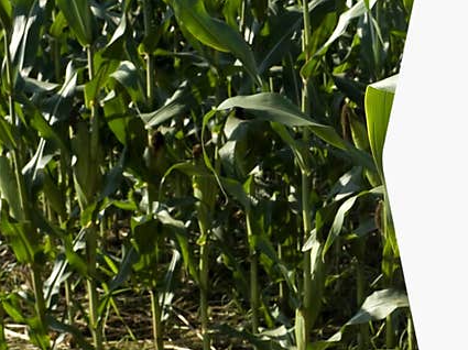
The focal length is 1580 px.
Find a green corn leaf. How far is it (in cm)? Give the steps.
Pixel: (283, 115)
Edge pixels: (228, 98), (349, 148)
Size in the image = √((349 − 228)² + (148 − 98)²) = 131 px
Real size ≈ 27.0 cm
Distance = focal length × real size / size in the image = 1580 × 27.0 / 131 = 325.6 cm
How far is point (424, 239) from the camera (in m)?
2.033
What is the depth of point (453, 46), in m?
1.927
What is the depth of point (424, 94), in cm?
198.8
